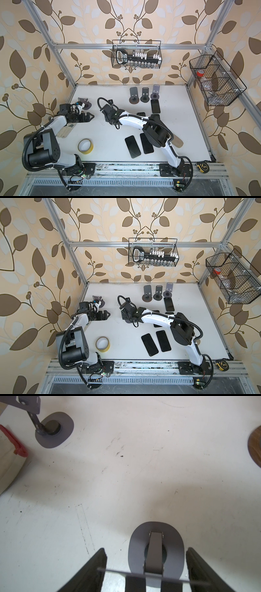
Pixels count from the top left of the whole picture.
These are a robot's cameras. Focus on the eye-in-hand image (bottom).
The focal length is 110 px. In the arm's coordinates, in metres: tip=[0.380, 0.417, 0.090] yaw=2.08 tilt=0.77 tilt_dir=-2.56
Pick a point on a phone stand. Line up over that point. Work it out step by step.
Phone stand: at (155, 545)
Spot straight below the gripper: (148, 545)
Gap right in the picture ≈ 0.009 m
Gap up in the picture ≈ 0.000 m
Picture right, in the arm's axes = (cos(yaw), sin(yaw)) = (cos(2.08), sin(2.08)) = (-0.487, 0.873)
Picture up, in the arm's axes = (-sin(yaw), cos(yaw)) = (-0.873, -0.487)
Move = gap right × picture right + gap up × picture up = 0.009 × (-0.487, 0.873) + 0.000 × (-0.873, -0.487) = (-0.004, 0.008) m
New position = tip + move = (0.380, 0.417) + (-0.004, 0.008) = (0.376, 0.425) m
Length of the move = √((-0.004)² + 0.008²) = 0.009 m
Already lined up (within 0.02 m)? 0.009 < 0.02, so yes
